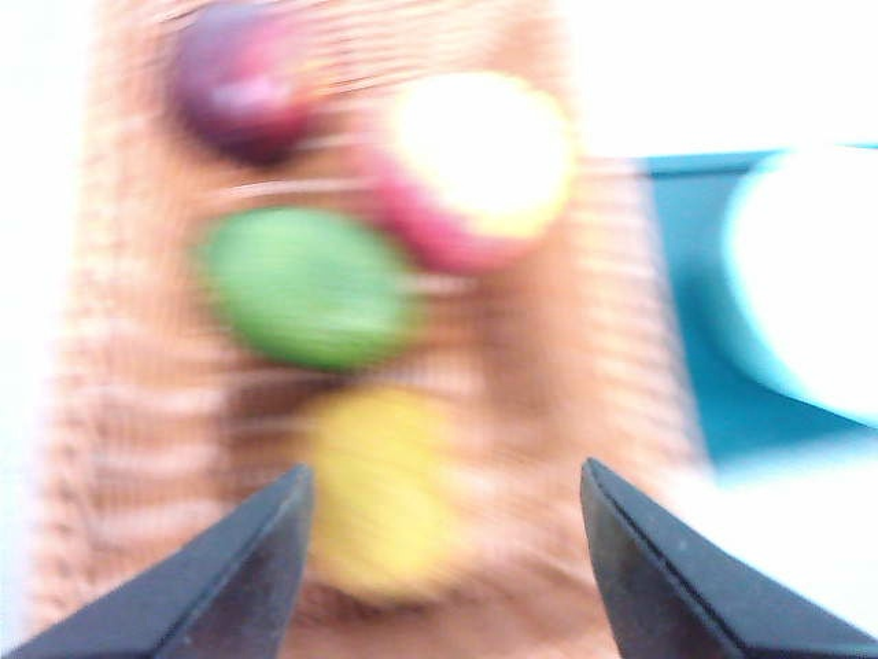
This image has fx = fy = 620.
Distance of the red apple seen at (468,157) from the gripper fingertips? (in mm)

142 millimetres

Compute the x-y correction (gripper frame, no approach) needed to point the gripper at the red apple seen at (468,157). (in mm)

6 millimetres right, 50 millimetres up

